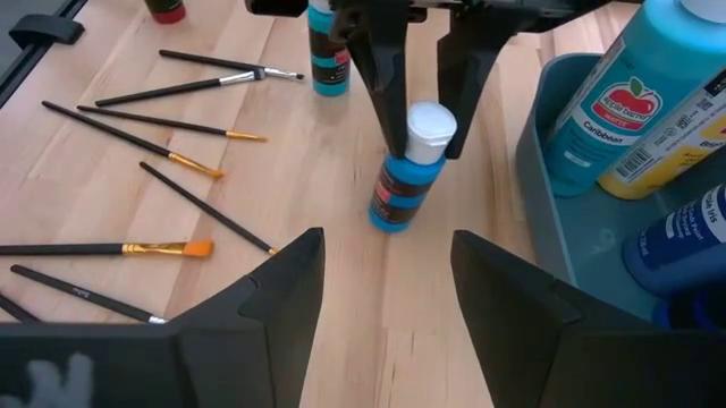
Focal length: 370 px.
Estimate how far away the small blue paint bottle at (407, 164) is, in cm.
21.3
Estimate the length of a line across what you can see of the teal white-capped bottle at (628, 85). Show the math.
Real span ≈ 4.7 cm
Edge pixels: (603, 57), (660, 120)
Apparent span = sqrt((660 - 603)^2 + (120 - 57)^2) = 85 px
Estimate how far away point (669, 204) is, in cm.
28.3
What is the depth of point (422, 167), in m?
0.201
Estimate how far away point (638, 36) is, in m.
0.185
